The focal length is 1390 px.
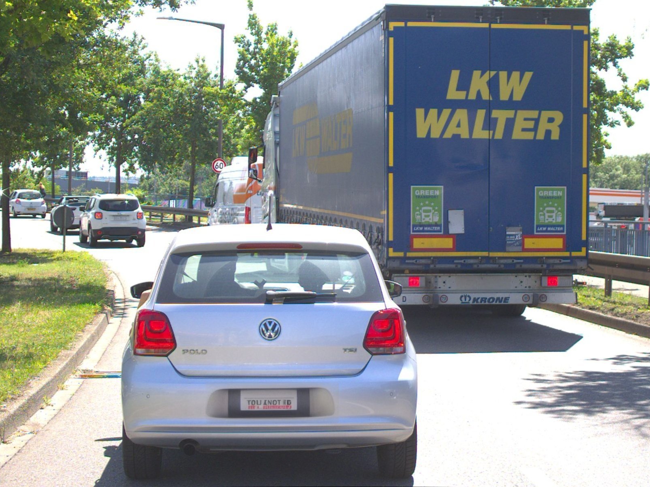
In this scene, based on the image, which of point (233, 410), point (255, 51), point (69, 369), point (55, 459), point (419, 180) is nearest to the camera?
point (233, 410)

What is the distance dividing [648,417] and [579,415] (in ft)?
1.69

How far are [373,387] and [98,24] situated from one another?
830cm

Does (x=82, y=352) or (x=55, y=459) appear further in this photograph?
(x=82, y=352)

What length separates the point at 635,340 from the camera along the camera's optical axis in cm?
1672

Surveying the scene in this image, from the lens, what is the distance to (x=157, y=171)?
71.2 m

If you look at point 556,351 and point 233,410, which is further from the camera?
point 556,351

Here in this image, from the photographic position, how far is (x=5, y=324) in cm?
1697

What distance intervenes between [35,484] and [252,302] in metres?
1.71

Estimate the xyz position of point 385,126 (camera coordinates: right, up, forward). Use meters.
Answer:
(0.77, 1.49, 17.82)

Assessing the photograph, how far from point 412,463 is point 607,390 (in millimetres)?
4993

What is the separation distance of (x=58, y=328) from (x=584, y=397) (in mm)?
6800

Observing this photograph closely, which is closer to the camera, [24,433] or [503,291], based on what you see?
[24,433]

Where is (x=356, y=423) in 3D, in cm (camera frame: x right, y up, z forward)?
(16, -93, 726)

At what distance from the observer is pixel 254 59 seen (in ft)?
161

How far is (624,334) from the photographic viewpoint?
17.4 m

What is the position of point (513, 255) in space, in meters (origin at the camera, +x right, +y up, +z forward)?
(2.29, -0.14, 16.97)

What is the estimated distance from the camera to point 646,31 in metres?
26.5

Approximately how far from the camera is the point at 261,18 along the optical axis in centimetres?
5028

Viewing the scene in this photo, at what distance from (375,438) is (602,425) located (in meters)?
3.36

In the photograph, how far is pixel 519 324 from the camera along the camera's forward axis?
61.8ft

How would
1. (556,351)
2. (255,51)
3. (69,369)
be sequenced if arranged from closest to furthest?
(69,369), (556,351), (255,51)

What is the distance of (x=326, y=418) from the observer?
7229 mm
